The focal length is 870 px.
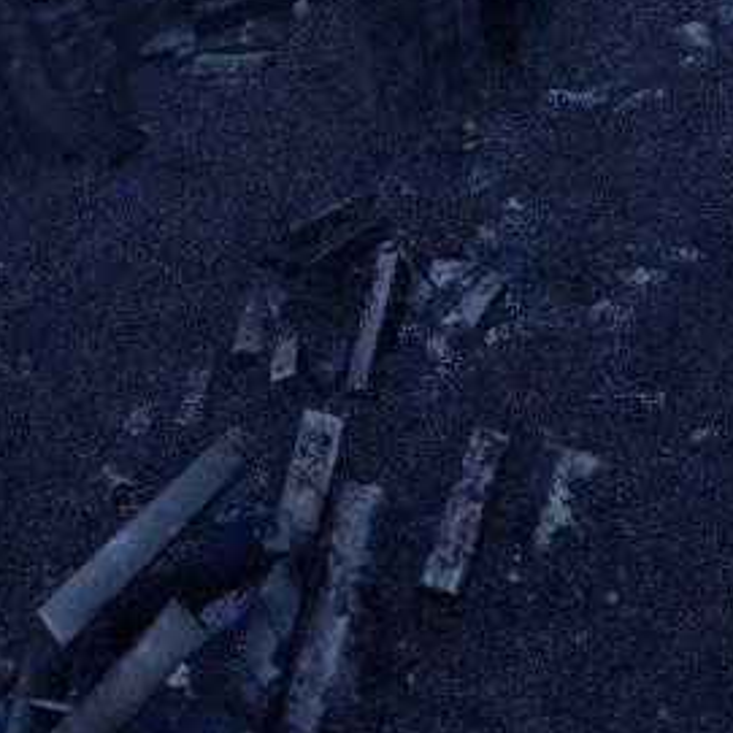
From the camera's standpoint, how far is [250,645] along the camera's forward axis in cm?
403

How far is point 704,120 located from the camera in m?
6.47

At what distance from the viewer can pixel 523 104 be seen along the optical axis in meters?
7.25

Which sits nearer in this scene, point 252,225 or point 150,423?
point 150,423

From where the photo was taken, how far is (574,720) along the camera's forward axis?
384 centimetres

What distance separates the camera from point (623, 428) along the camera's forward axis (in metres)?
4.48

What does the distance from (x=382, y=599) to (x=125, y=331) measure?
2847 millimetres

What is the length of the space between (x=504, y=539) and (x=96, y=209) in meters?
4.38

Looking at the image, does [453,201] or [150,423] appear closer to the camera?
[150,423]

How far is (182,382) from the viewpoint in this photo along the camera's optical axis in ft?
17.2

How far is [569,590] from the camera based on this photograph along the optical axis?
4043 millimetres

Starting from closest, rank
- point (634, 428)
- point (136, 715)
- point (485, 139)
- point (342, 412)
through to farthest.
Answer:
point (136, 715)
point (634, 428)
point (342, 412)
point (485, 139)

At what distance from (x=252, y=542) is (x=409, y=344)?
6.52 ft

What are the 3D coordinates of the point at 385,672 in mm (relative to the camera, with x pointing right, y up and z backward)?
(46, -1262, -3960)

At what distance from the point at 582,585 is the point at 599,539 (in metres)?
0.30

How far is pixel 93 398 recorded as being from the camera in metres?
5.23

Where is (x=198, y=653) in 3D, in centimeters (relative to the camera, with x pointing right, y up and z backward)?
(-85, -136, -439)

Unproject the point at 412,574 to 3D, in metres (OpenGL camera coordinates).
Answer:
(0.18, -0.95, -4.38)

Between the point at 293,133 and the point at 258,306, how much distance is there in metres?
2.18

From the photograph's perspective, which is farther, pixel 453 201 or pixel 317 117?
pixel 317 117

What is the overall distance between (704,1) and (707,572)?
19.3ft

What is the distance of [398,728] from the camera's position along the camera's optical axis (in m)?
3.92

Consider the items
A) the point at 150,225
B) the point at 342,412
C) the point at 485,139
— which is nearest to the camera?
the point at 342,412
